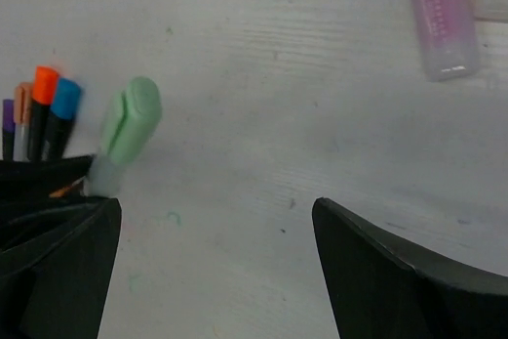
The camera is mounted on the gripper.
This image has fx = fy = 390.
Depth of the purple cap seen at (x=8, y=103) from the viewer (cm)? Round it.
approximately 43 cm
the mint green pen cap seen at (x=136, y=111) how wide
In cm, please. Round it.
approximately 2 cm
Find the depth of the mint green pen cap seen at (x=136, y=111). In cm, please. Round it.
approximately 15 cm
